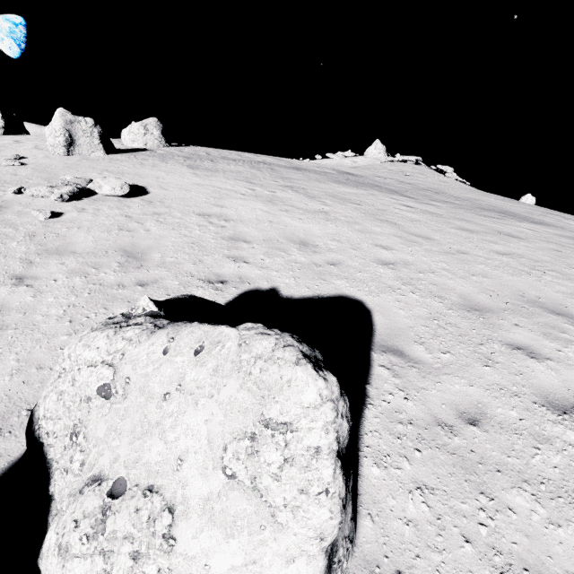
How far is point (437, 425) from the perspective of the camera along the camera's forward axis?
3508 mm

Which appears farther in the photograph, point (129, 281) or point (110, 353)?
point (129, 281)

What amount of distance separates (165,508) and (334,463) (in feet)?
3.18

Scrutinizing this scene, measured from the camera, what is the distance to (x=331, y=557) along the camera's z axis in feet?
6.90

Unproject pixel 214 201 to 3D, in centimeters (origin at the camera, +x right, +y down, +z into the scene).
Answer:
(-268, -318, 1067)

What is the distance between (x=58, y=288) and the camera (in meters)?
5.43

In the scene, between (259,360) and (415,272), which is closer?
(259,360)

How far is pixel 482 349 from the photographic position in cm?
469

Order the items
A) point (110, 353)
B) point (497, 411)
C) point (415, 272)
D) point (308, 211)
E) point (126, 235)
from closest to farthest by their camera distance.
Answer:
point (110, 353) < point (497, 411) < point (415, 272) < point (126, 235) < point (308, 211)

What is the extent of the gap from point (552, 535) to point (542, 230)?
1352cm

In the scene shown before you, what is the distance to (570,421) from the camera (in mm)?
3654

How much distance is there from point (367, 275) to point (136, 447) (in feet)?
18.7

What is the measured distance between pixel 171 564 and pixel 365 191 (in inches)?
611

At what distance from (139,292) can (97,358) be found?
3.63 meters

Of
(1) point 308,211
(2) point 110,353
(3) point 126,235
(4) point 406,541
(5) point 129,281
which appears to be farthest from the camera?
(1) point 308,211

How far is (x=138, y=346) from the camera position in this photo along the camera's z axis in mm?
2127

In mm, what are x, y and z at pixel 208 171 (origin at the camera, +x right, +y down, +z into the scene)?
(-4185, -6146, 15305)

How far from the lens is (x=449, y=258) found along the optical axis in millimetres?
7789

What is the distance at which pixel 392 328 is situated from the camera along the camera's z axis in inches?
196

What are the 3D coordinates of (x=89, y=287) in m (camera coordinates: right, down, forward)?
(-3.79, 0.01, 5.50)

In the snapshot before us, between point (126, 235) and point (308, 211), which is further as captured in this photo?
point (308, 211)

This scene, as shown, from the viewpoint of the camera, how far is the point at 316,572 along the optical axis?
1.63 m

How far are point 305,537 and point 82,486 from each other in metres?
1.38
